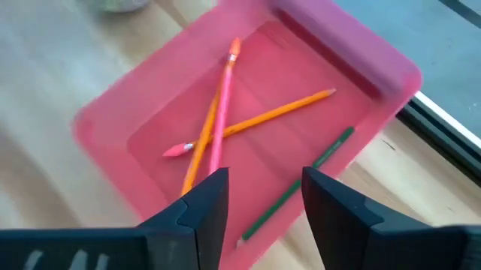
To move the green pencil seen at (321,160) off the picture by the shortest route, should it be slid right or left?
Right.
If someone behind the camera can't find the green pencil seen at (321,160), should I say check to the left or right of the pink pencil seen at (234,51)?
Right.
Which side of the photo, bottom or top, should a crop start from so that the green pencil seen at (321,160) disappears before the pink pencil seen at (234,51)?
Bottom.
